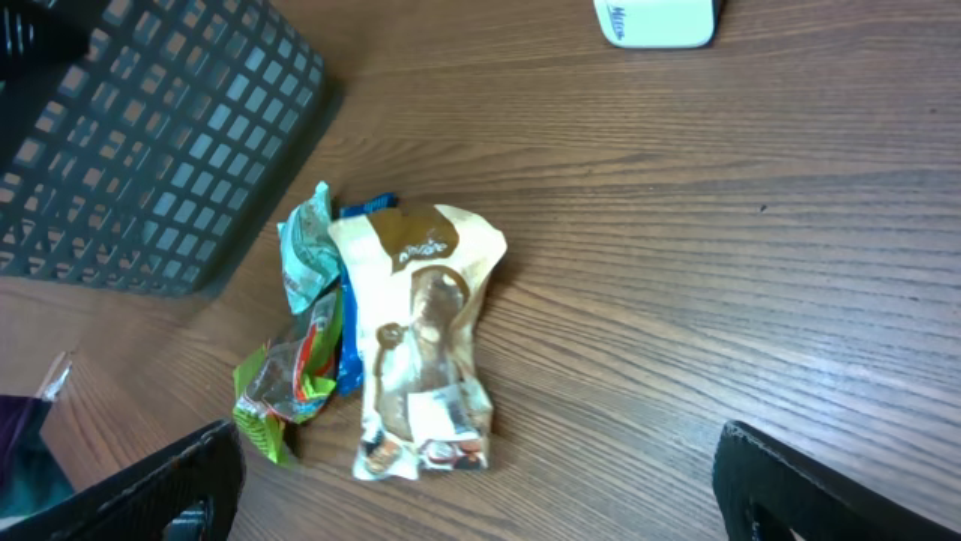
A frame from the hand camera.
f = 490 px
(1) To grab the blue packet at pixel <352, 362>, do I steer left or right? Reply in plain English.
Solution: I'd say left.
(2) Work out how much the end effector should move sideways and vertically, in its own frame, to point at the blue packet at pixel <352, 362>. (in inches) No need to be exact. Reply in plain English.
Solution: Move the gripper 4 in to the left and 7 in down.
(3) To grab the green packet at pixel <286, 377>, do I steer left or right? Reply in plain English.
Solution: I'd say left.
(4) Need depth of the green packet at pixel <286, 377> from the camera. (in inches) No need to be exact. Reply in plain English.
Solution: Roughly 17 in.
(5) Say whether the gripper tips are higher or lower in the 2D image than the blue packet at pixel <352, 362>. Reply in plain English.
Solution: In the 2D image, the gripper tips appear lower than the blue packet at pixel <352, 362>.
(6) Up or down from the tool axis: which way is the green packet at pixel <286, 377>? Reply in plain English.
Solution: Shift down.
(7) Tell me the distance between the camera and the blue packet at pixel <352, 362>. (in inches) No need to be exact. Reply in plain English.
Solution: 16 in, roughly.
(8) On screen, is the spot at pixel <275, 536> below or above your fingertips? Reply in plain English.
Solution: In the picture, the spot at pixel <275, 536> is below the fingertips.
